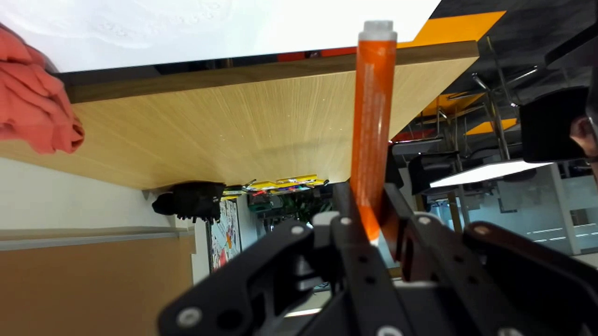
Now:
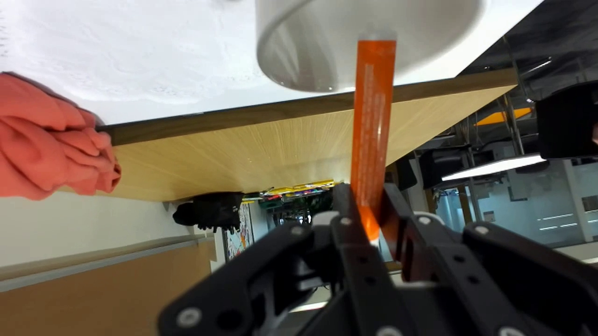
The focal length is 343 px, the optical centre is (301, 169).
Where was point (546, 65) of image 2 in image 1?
[532, 73]
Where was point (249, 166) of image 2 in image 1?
[223, 147]
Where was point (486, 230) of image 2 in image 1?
on the gripper
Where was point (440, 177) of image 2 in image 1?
[428, 182]
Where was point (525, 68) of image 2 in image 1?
[512, 77]
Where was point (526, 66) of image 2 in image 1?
[512, 75]
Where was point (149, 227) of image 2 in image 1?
[126, 213]
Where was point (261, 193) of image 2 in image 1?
[244, 186]
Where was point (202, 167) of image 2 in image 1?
[175, 144]
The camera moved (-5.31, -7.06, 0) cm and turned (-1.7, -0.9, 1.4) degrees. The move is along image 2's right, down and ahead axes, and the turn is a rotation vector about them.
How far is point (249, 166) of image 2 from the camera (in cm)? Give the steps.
In image 1: (223, 147)
Lens distortion: small
Without the rotation = (223, 147) rotated by (1.7, 0.9, -1.4) degrees = (228, 139)
Shift in y = 139 - 166 = -27 px
Pixels from centre = 139 - 169 = -30 px
Depth = (focal length * move down - pixels from centre * move ahead) / shift = (343 * (-7.06) - (-30) * 0) / (-27) = (-2421.58 - 0) / (-27) = -2421.58 / (-27) = 89.7 cm
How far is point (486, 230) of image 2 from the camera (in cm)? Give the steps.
In image 1: it moves with the camera, so can't triangulate
Depth ≈ 11.9 cm
